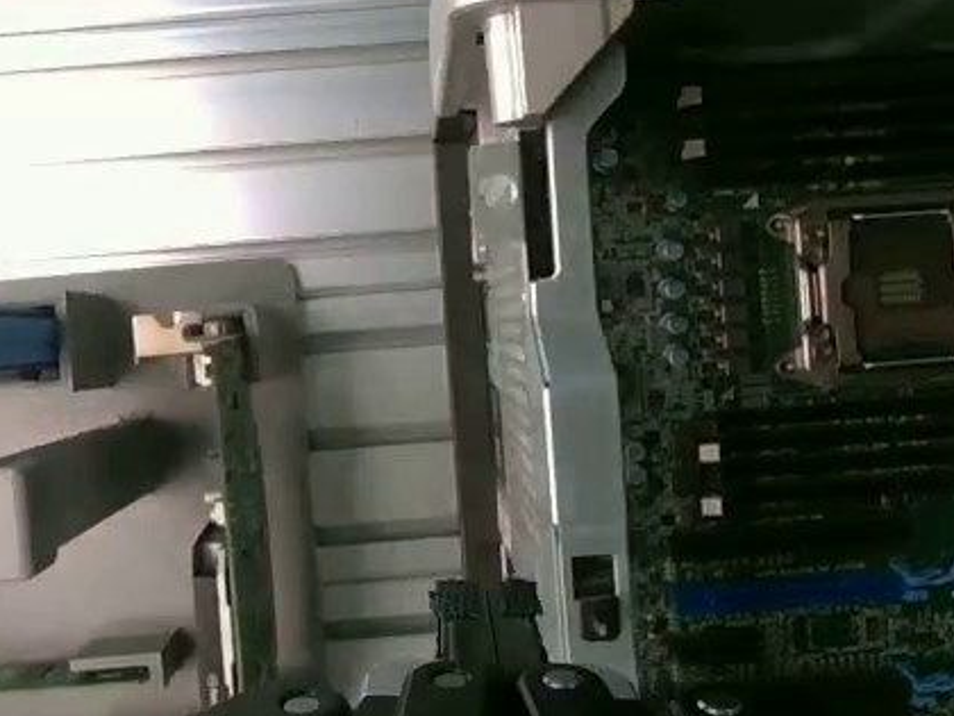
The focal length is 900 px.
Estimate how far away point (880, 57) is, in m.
0.356
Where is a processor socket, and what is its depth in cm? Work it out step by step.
Pixel: (900, 271)
Endpoints: (888, 195), (903, 377)
Apparent size = √((903 − 888)² + (377 − 195)²) = 183 px
True size ≈ 7.2 cm
Distance = focal length × true size / apparent size = 900 × 7.2 / 183 = 35.4 cm
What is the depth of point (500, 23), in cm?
21.0
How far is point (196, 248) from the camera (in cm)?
37.1
